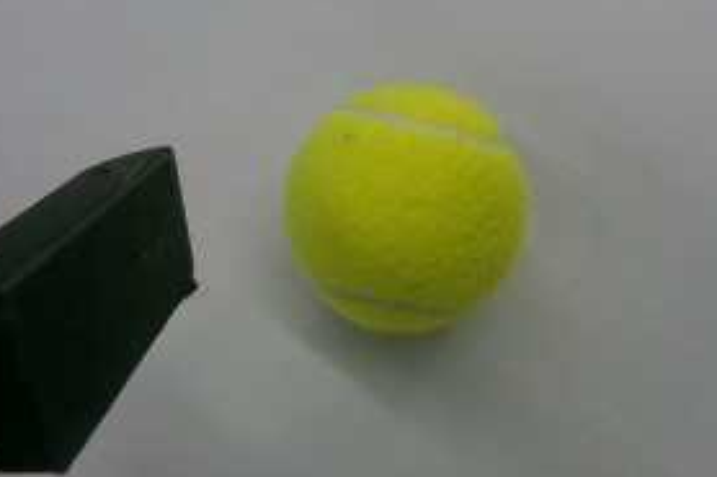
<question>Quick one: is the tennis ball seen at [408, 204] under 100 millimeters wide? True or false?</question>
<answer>true</answer>
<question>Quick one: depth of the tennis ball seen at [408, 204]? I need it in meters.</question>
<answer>~0.127 meters</answer>
